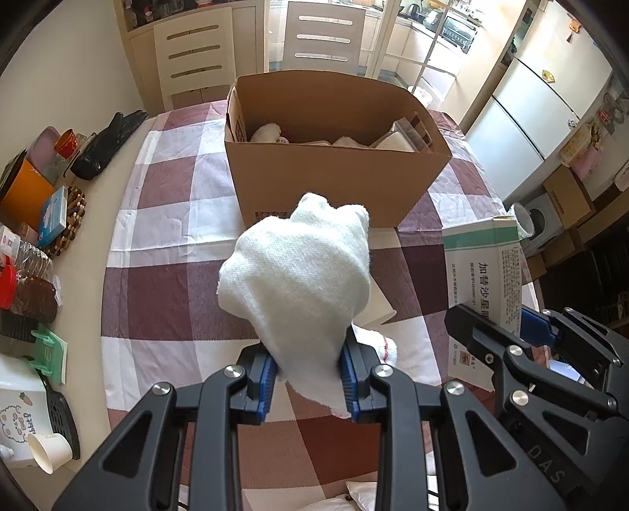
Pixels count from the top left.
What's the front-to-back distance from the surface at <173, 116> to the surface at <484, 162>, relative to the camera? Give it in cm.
roughly 72.9cm
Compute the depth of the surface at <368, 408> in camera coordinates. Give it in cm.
roughly 6.6cm
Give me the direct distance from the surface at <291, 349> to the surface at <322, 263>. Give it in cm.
roughly 3.7cm
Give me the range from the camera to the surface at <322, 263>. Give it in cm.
roughly 9.2cm
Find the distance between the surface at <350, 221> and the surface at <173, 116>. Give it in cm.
roughly 56.6cm
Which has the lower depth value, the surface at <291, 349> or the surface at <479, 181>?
the surface at <291, 349>
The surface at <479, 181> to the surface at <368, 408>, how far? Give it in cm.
roughly 54.3cm
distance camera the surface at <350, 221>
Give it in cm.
roughly 10.6cm
